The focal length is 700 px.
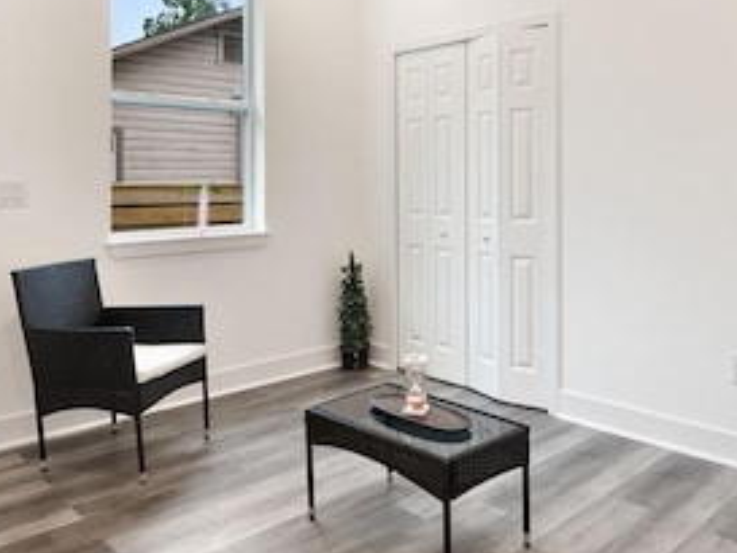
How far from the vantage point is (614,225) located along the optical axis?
348cm

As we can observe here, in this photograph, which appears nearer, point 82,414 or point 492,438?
point 492,438

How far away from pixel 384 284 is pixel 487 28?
190 centimetres

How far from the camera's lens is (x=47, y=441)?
3.81m

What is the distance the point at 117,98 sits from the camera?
4.00 metres

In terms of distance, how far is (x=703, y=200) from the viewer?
3.10 m

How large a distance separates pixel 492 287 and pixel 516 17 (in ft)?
5.18

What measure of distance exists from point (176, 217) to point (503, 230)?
1966 millimetres

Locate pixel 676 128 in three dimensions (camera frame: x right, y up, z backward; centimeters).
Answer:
(148, 72, -316)

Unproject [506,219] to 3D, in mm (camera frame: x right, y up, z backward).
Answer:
(815, 348, -4004)

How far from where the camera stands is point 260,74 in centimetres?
444

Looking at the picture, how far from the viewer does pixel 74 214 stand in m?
3.84

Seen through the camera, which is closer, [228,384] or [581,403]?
[581,403]

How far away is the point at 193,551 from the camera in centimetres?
268

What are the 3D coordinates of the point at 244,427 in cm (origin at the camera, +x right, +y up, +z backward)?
(-62, -75, -388)

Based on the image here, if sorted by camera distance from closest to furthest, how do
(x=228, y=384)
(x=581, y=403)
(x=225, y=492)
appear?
1. (x=225, y=492)
2. (x=581, y=403)
3. (x=228, y=384)

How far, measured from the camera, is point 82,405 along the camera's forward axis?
11.0 feet

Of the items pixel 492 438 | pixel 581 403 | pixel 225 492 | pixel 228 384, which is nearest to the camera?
pixel 492 438

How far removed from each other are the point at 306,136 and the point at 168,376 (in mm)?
1926

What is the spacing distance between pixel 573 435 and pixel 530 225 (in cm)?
113

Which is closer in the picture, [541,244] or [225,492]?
[225,492]

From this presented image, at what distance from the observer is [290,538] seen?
273 centimetres

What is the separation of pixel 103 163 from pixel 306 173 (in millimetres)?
1307
